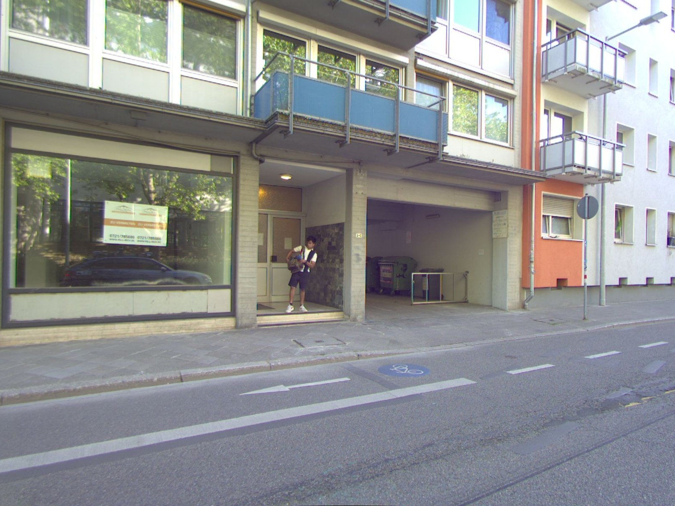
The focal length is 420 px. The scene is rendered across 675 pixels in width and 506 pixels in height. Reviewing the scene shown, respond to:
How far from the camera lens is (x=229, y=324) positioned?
821cm

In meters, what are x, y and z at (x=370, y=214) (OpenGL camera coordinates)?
(1.28, 1.40, -15.88)

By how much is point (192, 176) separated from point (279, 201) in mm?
3177

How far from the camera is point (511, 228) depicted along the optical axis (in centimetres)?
1208

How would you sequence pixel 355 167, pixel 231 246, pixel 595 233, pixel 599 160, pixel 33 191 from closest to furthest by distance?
pixel 231 246 < pixel 355 167 < pixel 33 191 < pixel 599 160 < pixel 595 233

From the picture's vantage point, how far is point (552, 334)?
8.58 m

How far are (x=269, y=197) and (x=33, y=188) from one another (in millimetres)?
6045

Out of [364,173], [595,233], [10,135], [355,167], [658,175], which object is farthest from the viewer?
[658,175]

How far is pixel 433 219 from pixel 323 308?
23.0 feet

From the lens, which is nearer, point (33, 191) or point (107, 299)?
point (107, 299)

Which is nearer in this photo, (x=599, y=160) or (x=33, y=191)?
(x=33, y=191)

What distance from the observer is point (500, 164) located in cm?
1047

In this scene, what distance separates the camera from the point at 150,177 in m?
8.77

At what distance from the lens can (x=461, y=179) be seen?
1112 cm

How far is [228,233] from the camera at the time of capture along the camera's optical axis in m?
8.21

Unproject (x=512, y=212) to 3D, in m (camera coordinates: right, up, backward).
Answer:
(5.15, 1.13, -12.08)

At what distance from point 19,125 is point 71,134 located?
690 millimetres

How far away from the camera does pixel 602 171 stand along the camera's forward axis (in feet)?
40.2

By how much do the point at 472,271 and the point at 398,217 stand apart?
4.28 m

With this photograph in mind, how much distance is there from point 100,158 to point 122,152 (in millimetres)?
357

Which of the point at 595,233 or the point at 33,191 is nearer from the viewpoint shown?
the point at 33,191

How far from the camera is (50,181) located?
11.3 metres

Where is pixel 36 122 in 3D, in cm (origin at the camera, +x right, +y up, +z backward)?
(-478, 199, -675)
